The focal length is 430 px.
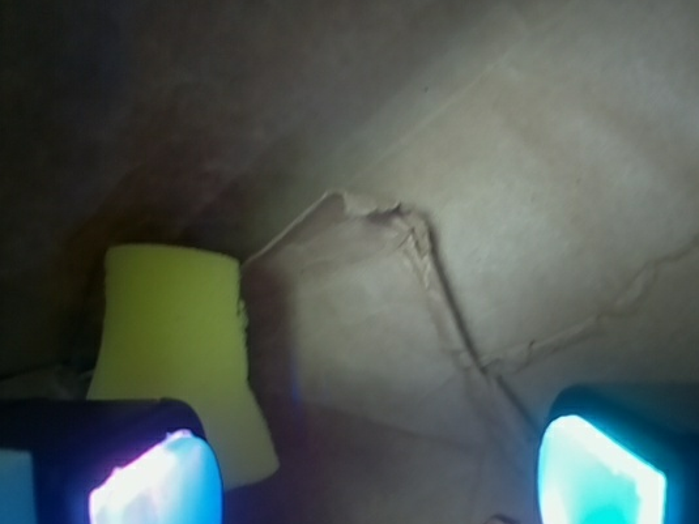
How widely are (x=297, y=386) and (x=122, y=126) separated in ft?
0.242

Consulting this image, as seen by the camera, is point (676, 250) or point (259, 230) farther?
point (259, 230)

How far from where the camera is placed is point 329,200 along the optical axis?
109 mm

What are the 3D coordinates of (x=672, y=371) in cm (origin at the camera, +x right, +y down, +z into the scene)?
(6.8, 2.3, 8.5)

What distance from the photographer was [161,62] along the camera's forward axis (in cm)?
8.5

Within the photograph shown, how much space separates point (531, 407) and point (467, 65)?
0.268 ft

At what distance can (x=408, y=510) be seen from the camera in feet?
0.334

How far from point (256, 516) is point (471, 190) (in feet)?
0.343

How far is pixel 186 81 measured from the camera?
0.091 metres

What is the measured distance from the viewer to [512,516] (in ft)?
0.307

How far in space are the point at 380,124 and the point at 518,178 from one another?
0.120ft

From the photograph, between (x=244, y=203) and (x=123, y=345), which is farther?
(x=244, y=203)

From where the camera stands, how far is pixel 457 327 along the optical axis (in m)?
0.100

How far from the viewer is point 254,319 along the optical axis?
11.8 cm

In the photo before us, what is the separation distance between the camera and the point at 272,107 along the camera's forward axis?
0.106 metres

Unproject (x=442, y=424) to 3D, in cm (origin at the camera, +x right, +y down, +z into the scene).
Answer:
(2.2, 3.8, 10.0)

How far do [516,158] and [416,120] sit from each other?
2.6 centimetres

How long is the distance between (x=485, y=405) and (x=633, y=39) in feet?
0.293

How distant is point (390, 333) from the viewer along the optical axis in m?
0.105

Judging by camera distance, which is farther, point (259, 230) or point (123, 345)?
point (259, 230)

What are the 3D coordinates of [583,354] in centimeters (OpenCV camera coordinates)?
(5.1, 2.0, 9.2)
